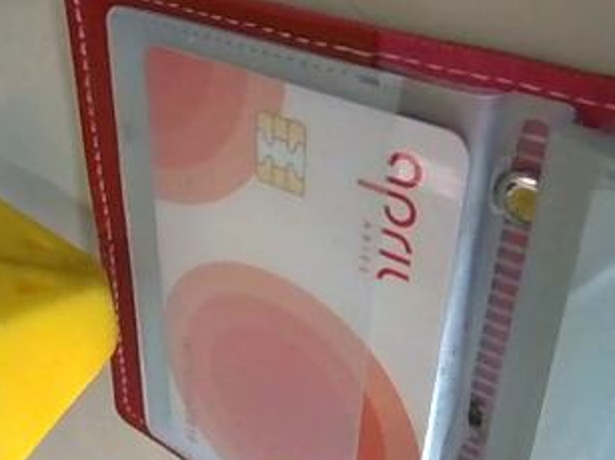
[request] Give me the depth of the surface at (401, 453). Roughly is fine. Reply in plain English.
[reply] Seen from the camera, the surface at (401, 453) lies at a depth of 12 cm.
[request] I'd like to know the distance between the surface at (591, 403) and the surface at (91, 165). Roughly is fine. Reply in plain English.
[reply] Measured in 3D, the distance from the surface at (591, 403) to the surface at (91, 165) is 9 cm.
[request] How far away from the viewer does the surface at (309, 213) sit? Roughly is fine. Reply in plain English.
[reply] From where the picture was taken, the surface at (309, 213) is about 11 cm away.
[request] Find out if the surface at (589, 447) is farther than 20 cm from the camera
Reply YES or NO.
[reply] NO
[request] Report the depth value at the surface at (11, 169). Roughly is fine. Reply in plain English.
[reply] From where the picture was taken, the surface at (11, 169) is about 18 cm away.
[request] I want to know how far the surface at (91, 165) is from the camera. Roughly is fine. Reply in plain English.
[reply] The camera is separated from the surface at (91, 165) by 15 cm.
